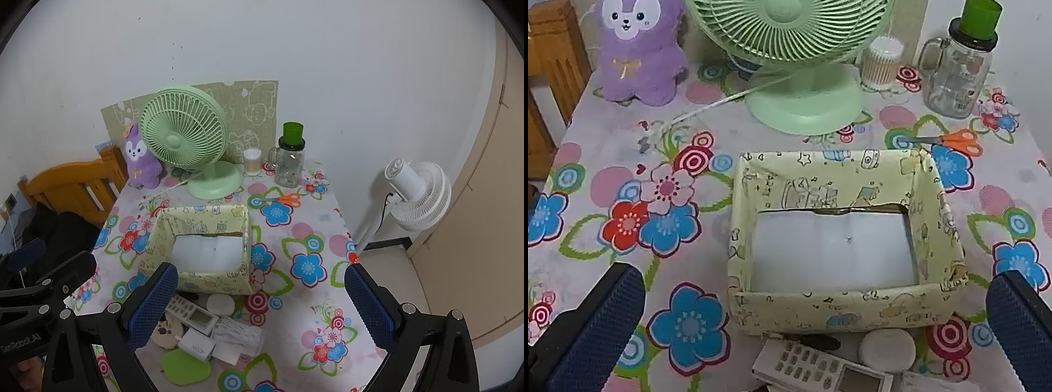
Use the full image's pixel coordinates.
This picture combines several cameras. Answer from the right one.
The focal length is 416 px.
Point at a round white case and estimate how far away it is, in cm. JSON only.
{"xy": [886, 350], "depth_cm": 34.7}
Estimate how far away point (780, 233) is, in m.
0.440
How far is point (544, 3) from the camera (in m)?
0.510
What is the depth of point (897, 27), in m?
0.654
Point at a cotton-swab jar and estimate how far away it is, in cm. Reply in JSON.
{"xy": [880, 62], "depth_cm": 60.5}
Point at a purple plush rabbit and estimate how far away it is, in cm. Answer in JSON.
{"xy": [640, 28], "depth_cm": 50.8}
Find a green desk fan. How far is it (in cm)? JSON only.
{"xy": [791, 9], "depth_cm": 37.8}
